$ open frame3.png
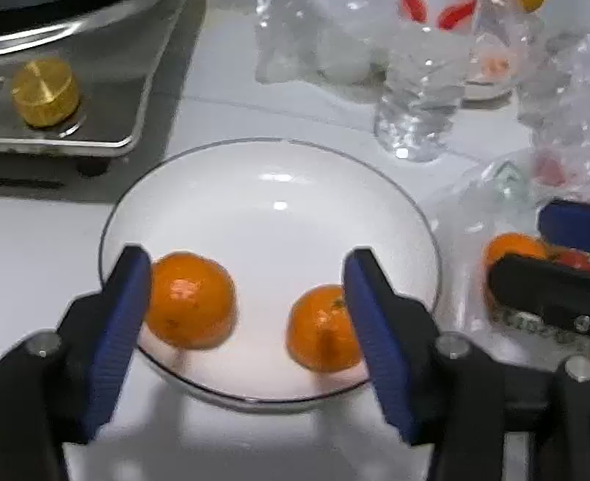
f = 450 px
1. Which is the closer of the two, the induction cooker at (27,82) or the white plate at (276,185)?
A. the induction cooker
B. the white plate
A
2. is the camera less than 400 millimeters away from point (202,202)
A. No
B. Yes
B
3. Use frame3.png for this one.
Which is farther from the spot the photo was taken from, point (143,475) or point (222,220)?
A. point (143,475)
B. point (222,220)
B
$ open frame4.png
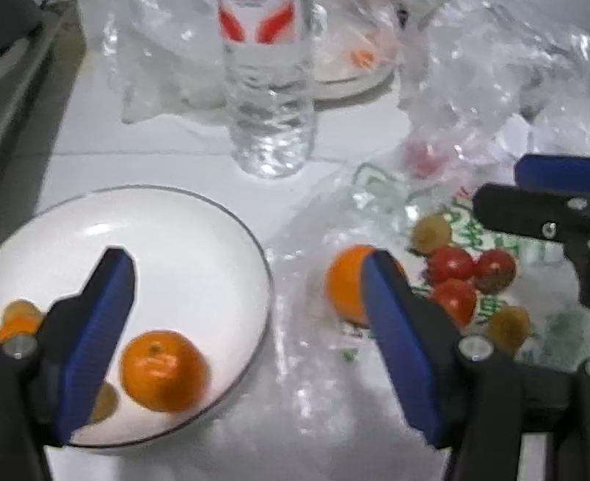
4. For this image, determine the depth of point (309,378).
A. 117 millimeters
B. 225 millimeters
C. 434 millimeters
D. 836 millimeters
B
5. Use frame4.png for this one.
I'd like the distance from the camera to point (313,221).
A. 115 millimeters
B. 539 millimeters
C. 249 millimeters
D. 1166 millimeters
C
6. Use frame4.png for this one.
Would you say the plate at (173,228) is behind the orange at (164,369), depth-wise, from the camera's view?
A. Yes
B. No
A
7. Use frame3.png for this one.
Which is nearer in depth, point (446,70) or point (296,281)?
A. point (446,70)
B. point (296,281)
B
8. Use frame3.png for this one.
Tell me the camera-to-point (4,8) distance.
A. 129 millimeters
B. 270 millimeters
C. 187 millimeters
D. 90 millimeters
B
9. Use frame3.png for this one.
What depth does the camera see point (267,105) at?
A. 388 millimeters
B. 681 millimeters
A
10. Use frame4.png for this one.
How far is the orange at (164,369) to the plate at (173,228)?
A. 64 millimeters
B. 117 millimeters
B
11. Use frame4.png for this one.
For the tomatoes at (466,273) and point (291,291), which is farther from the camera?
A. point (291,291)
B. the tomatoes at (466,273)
B
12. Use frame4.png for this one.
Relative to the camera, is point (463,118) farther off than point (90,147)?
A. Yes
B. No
B
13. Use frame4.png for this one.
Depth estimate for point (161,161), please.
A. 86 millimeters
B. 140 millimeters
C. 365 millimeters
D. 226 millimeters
C
